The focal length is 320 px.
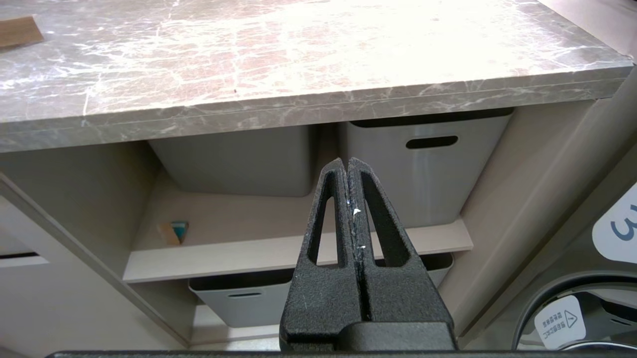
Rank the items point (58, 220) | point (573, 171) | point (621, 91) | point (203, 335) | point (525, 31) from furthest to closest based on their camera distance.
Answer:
point (203, 335)
point (58, 220)
point (573, 171)
point (525, 31)
point (621, 91)

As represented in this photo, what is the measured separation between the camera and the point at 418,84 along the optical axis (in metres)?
0.293

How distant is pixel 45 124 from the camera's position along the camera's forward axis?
0.297m

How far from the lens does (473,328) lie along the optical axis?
80.9 centimetres

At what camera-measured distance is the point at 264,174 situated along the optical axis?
67.9 cm

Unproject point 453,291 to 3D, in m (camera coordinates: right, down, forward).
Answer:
(0.331, 0.275, 0.782)

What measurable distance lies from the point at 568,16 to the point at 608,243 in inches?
10.81

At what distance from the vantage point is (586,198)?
437mm

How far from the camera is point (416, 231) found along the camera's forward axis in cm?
66.7

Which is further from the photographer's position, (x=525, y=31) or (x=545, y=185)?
(x=545, y=185)

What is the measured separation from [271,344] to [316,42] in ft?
2.865

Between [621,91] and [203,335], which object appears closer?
[621,91]

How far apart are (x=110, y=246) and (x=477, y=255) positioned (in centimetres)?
72.1

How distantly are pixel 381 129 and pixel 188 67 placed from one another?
257mm

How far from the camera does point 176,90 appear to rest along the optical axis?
30.8 centimetres

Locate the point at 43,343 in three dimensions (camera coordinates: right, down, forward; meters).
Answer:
(-0.712, 0.418, 0.796)

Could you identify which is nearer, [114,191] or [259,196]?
[114,191]

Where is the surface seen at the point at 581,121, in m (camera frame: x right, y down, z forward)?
(0.299, -0.068, 0.356)

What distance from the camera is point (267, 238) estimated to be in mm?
672

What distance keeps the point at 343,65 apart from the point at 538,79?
19.0cm

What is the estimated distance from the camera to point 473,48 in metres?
0.334

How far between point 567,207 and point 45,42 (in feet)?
2.494

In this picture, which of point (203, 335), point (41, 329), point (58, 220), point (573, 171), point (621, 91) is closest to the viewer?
point (621, 91)
